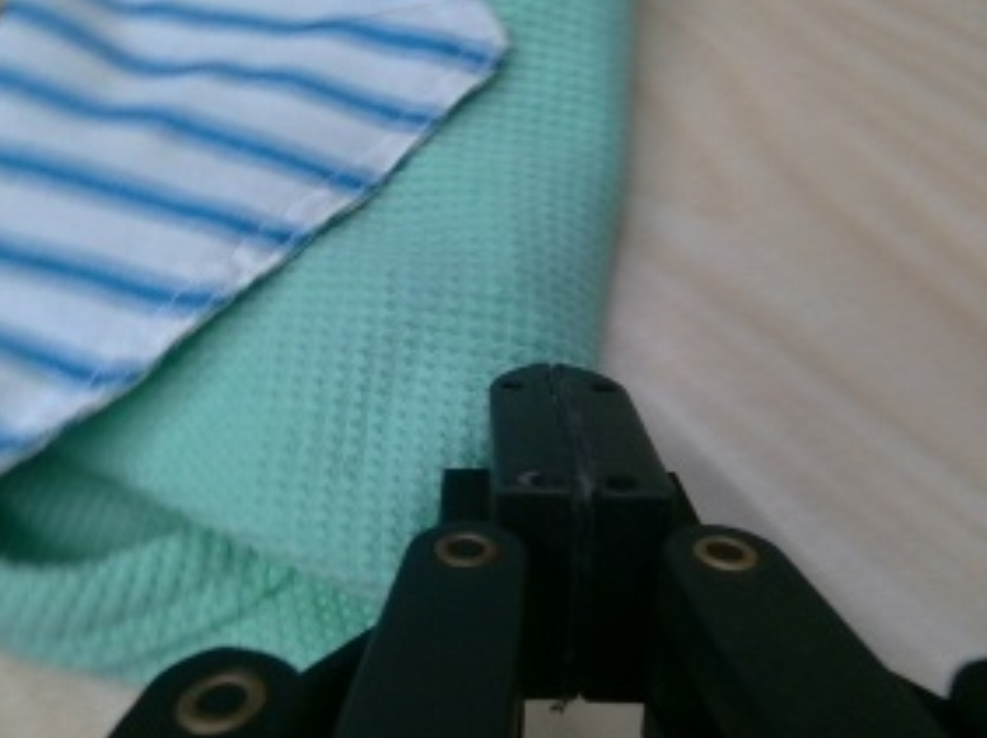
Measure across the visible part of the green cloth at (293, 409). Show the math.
True span: about 14.3 cm
Edge pixels: (58, 663), (629, 48)
Apparent span = sqrt((629 - 58)^2 + (663 - 48)^2) = 839 px
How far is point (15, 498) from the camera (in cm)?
10.4
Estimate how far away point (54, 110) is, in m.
0.152
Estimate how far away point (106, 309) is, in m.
0.113
